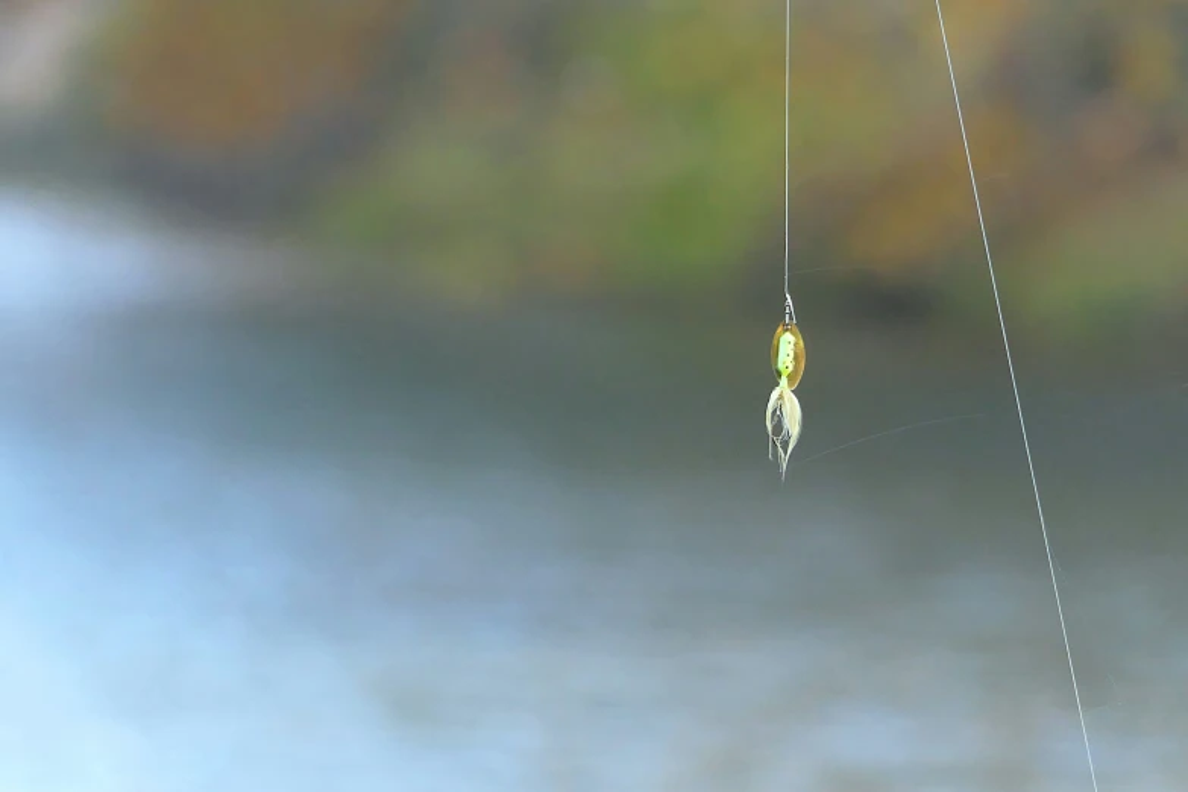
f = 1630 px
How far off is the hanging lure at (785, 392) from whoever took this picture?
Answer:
From the viewpoint of this photo, the hanging lure at (785, 392) is 60.6 centimetres away.
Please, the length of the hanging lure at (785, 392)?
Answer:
The estimated length of the hanging lure at (785, 392) is 6.2 centimetres.
